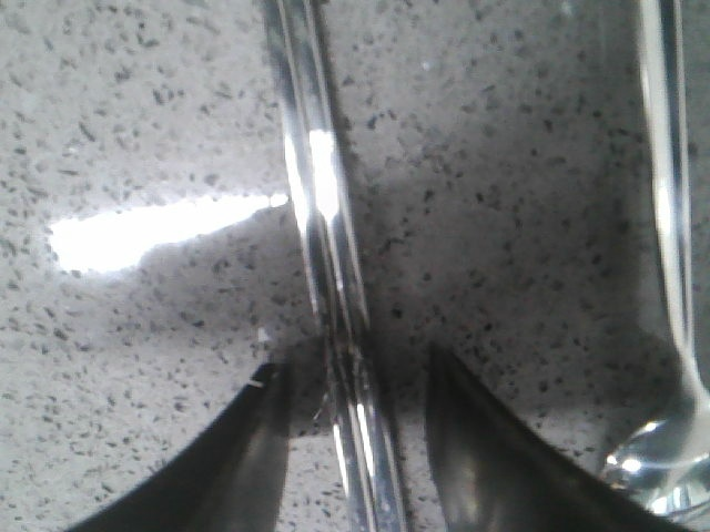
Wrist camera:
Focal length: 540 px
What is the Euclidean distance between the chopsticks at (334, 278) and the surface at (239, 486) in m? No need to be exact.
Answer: I get 0.05 m.
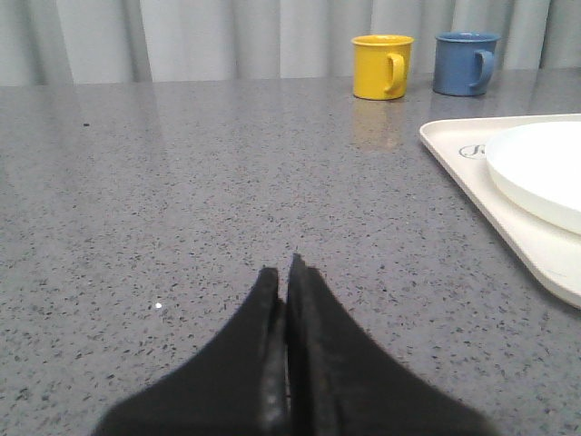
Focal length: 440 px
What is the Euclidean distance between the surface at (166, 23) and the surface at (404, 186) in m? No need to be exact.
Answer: I get 0.49 m.
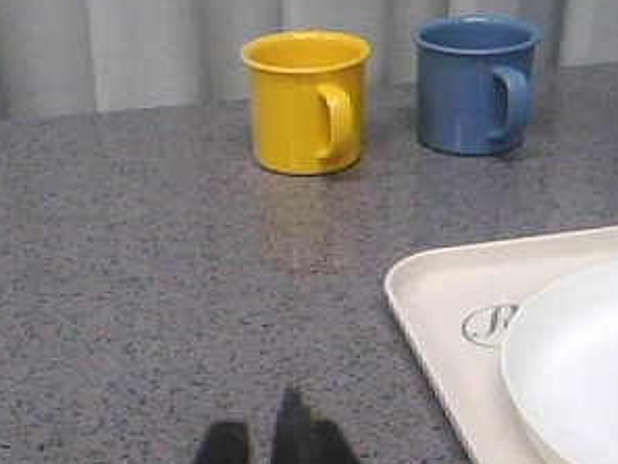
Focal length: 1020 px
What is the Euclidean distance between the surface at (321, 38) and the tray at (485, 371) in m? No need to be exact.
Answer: I get 0.29 m.
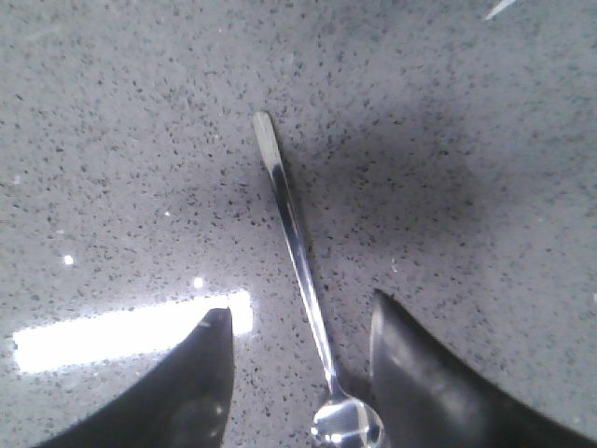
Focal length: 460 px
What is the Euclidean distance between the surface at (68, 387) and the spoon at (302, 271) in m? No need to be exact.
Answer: I get 0.13 m.
